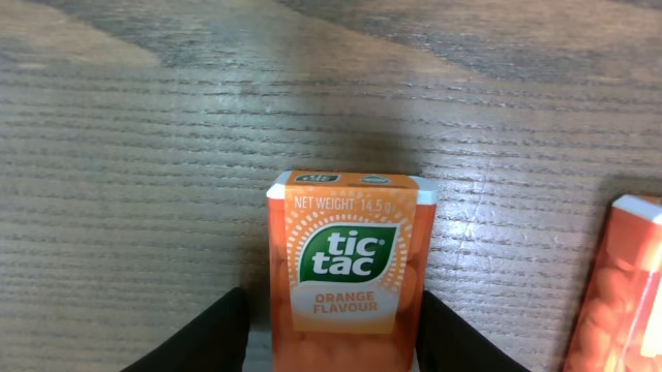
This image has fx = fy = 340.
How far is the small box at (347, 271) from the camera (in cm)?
7.9
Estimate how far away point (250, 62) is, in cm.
8.2
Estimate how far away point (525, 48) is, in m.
0.08
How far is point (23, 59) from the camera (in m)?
0.08
